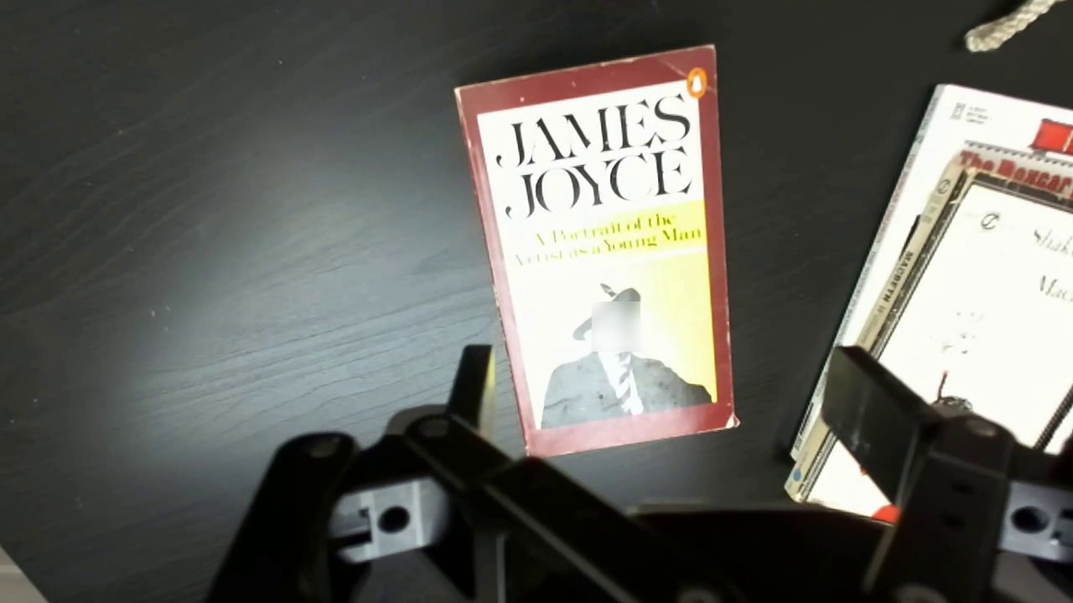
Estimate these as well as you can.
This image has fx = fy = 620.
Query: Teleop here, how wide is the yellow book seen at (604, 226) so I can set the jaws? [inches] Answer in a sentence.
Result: Side to side, the width of the yellow book seen at (604, 226) is about 4 inches.
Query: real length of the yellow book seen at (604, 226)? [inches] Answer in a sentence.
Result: The object referred to as the yellow book seen at (604, 226) is roughly 7 inches long.
